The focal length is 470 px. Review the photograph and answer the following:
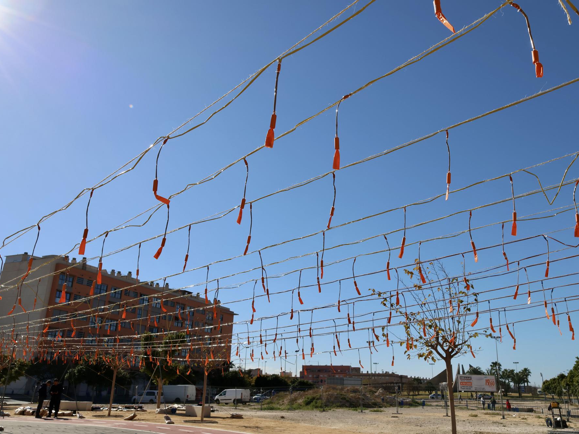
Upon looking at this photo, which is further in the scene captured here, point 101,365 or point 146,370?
point 101,365

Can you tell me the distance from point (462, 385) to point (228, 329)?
3651 centimetres

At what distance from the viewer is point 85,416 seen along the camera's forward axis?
82.3ft

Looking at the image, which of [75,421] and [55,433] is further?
[75,421]

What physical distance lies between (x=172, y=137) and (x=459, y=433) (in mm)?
18042

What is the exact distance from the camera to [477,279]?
47.5 feet

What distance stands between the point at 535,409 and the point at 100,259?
46.2m

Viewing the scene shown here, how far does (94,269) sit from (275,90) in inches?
2466

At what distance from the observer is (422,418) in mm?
31660

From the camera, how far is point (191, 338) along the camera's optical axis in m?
23.6

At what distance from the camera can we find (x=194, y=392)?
5176 centimetres

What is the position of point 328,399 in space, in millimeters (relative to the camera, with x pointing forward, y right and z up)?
(44443, 3739, -17416)

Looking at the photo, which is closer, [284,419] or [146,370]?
[284,419]

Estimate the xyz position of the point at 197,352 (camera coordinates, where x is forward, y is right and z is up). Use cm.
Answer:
(5175, -1013, -1488)

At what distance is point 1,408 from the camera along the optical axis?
12534 mm

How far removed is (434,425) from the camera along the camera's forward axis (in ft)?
83.6

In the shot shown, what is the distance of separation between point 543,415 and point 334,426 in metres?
20.8

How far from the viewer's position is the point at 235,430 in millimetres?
19478

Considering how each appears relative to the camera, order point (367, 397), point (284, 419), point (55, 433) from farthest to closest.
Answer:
point (367, 397)
point (284, 419)
point (55, 433)

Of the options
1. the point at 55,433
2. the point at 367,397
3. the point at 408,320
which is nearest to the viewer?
the point at 55,433

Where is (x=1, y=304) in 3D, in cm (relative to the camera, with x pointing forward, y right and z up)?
(5784, -3498, -1065)

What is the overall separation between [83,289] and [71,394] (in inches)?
487

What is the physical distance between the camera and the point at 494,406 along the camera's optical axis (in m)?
43.0
